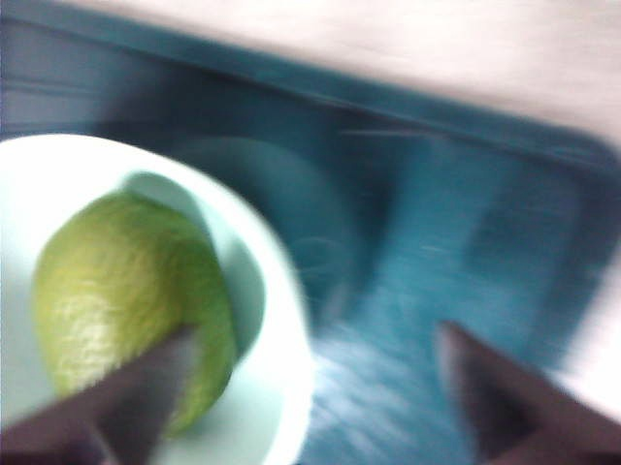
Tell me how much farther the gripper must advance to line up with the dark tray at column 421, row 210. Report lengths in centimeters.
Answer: Around 3.9 centimeters to go.
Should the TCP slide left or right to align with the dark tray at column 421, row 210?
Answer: For the dark tray at column 421, row 210, it's right.
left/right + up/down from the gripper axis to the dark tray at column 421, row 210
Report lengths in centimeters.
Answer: Shift 3.5 centimeters right and 2.4 centimeters up.
